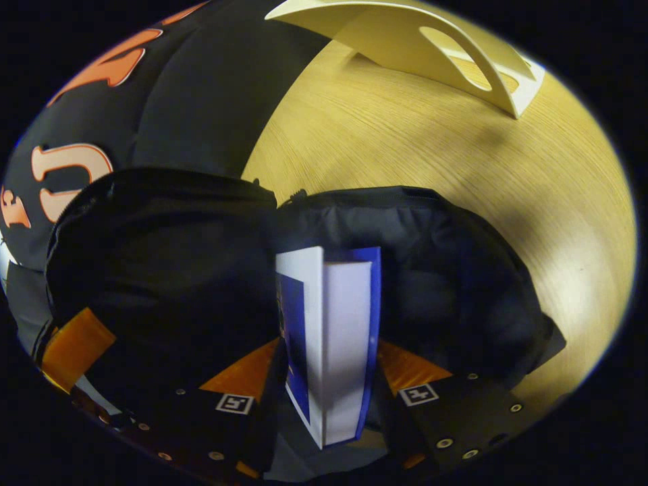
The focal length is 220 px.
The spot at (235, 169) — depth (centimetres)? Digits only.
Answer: 54.3
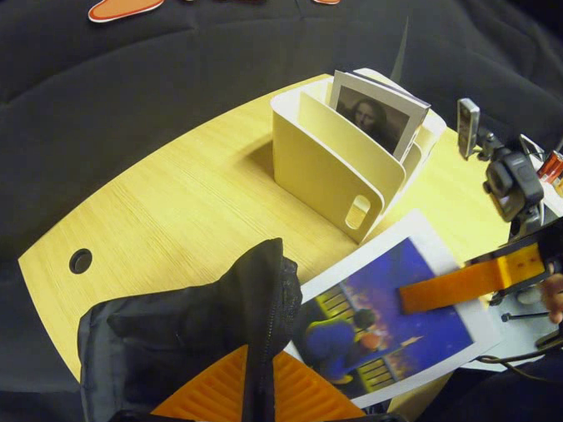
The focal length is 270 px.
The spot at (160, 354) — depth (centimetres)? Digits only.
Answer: 25.3
